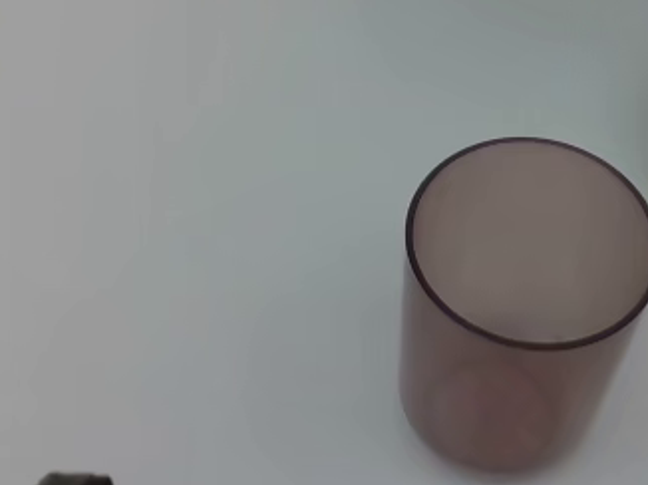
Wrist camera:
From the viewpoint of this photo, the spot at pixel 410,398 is 38.4 cm away.
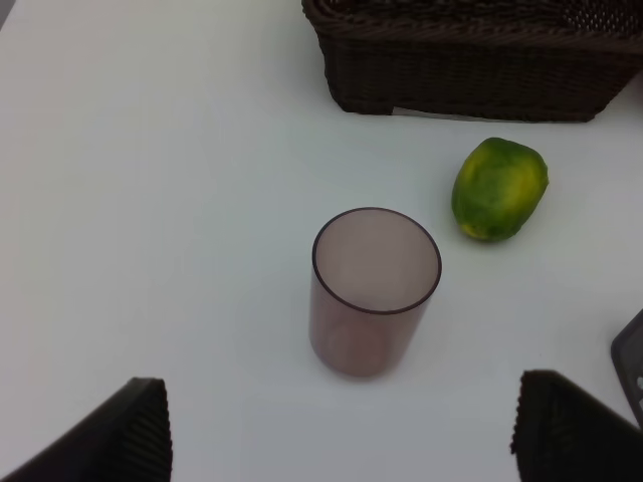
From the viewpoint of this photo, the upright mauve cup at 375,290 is 38.6 cm away.
